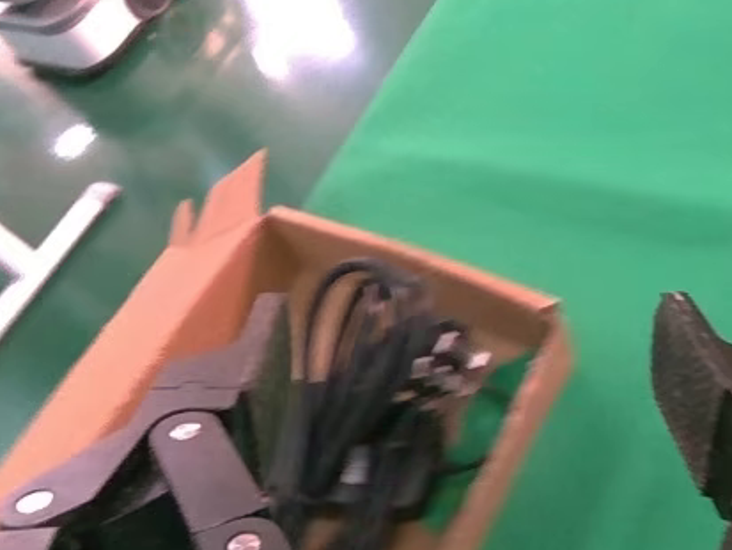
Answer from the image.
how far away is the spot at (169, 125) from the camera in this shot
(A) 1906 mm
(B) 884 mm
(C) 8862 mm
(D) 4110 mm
A
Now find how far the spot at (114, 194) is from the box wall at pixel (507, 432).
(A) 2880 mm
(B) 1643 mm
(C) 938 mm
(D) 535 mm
B
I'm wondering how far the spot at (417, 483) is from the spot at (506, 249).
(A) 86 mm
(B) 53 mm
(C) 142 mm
C
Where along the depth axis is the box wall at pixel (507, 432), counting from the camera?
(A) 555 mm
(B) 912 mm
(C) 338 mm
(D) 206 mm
C
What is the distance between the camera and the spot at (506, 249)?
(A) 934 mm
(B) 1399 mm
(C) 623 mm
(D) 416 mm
D
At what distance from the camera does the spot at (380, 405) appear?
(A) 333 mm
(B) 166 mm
A
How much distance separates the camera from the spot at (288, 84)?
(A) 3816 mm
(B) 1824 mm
B
